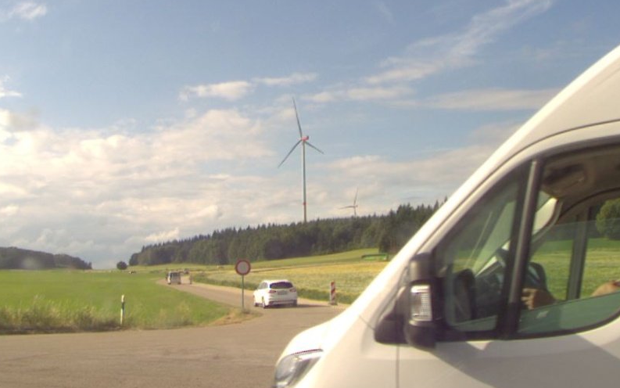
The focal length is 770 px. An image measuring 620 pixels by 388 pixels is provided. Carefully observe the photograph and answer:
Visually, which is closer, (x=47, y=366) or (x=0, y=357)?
(x=47, y=366)

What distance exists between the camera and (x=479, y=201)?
10.5ft

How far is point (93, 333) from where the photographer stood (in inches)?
884

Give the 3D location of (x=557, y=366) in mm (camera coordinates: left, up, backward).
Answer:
(-911, -629, -2964)

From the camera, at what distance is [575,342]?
294cm

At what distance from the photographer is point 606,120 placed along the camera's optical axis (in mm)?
3062

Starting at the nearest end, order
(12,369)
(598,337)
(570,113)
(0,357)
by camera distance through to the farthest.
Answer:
1. (598,337)
2. (570,113)
3. (12,369)
4. (0,357)

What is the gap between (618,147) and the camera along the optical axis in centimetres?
299

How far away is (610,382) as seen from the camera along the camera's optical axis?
286 centimetres

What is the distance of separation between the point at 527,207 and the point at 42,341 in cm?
1851

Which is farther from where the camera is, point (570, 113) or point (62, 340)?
point (62, 340)

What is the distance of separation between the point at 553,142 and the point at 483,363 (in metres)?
0.86

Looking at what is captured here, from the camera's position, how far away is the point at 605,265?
2.92 meters

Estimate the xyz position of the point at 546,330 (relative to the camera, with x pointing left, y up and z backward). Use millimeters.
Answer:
(-879, -505, -3011)

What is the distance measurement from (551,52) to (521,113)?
0.79 ft

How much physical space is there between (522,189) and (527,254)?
0.24m

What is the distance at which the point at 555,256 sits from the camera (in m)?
2.97

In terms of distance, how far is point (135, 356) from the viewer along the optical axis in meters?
15.2

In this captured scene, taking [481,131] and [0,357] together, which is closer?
[481,131]

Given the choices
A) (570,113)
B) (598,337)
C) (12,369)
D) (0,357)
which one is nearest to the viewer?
(598,337)

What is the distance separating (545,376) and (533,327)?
7.2 inches

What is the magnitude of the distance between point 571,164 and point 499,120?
31cm

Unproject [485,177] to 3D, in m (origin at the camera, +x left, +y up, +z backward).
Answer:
(-0.69, 0.05, -3.22)
